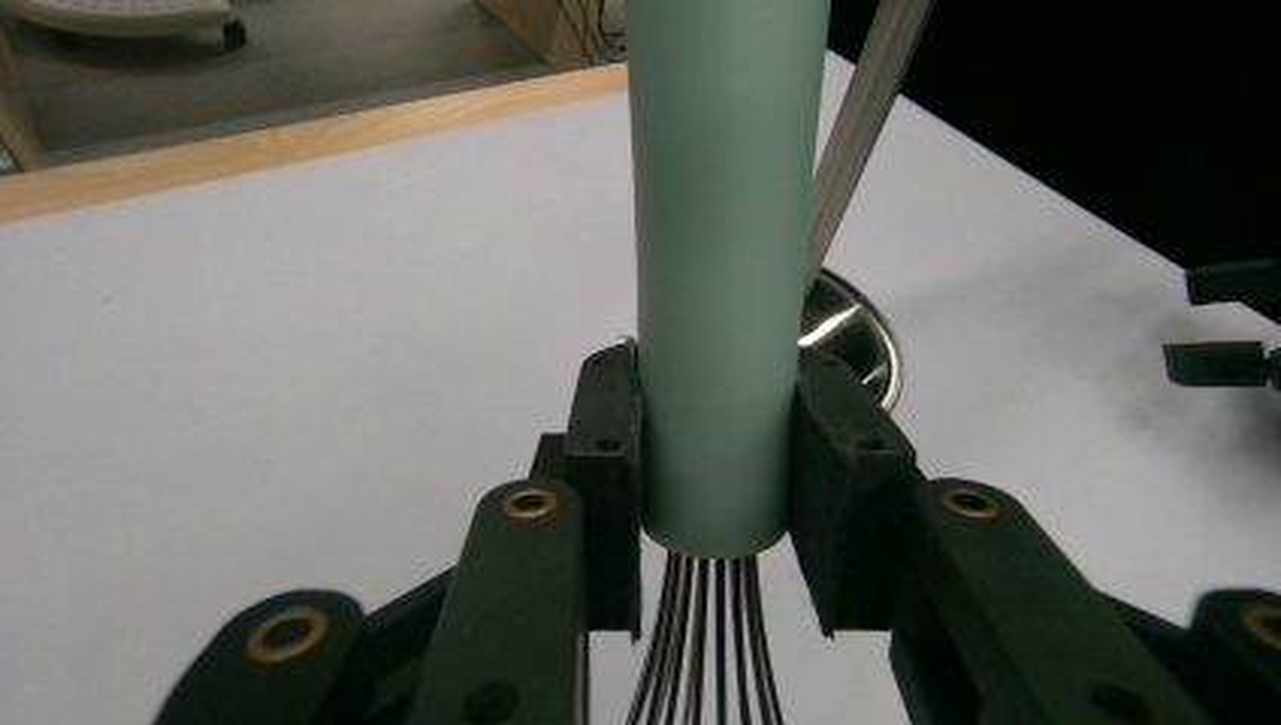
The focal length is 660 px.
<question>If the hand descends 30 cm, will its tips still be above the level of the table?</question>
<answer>nope</answer>
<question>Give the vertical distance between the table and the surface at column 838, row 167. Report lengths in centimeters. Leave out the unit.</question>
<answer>10.3</answer>
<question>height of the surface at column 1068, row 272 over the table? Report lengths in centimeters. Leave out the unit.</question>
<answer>0.0</answer>
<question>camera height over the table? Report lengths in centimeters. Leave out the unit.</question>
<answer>25.5</answer>
